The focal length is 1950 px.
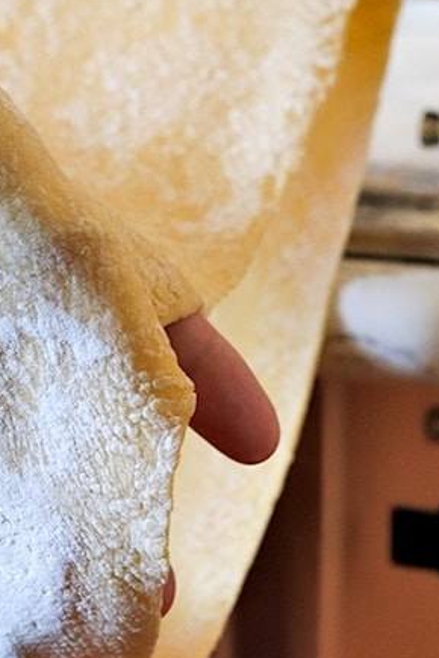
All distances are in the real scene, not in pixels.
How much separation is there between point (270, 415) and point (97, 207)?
72mm

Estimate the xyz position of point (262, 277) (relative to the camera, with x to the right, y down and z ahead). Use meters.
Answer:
(0.01, -0.01, 0.55)

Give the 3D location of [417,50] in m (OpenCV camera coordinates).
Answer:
(0.09, -0.12, 0.86)

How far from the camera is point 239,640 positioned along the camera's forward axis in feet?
2.03

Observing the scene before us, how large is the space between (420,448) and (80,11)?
197mm

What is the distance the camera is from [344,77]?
22.2 inches

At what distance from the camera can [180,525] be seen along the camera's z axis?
1.72ft

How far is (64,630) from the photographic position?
1.43 ft

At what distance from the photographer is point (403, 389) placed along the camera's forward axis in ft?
2.12

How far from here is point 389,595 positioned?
654 millimetres

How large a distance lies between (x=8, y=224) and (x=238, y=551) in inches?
6.5

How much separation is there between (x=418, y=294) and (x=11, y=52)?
14 centimetres

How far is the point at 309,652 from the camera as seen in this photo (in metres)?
0.62

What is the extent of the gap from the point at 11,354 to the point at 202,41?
18 centimetres

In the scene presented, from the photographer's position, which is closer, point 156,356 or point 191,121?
point 156,356

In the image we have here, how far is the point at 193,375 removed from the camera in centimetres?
43

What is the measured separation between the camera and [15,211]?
38 cm

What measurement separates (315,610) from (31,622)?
0.19 m

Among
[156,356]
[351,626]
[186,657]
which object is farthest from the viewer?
[351,626]

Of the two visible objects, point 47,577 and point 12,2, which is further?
point 12,2

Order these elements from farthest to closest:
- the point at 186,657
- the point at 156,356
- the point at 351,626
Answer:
the point at 351,626
the point at 186,657
the point at 156,356

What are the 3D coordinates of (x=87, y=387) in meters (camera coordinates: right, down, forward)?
(-0.03, 0.01, 0.39)

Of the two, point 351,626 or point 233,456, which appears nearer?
point 233,456
